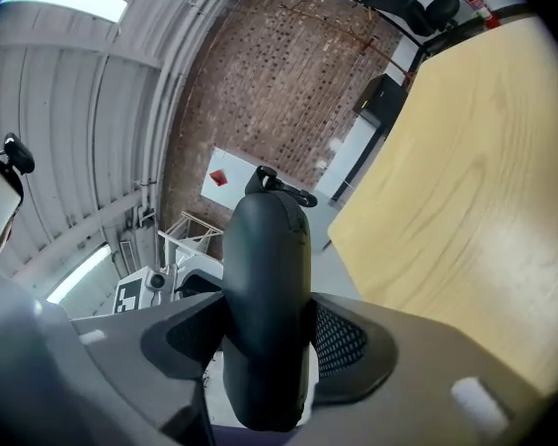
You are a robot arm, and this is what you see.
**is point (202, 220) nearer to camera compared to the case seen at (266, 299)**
nope

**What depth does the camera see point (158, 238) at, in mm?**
2409

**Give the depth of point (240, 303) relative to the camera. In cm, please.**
7.5

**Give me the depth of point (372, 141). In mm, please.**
1533

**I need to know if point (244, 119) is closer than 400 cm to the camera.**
yep

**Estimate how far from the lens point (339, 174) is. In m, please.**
1.782

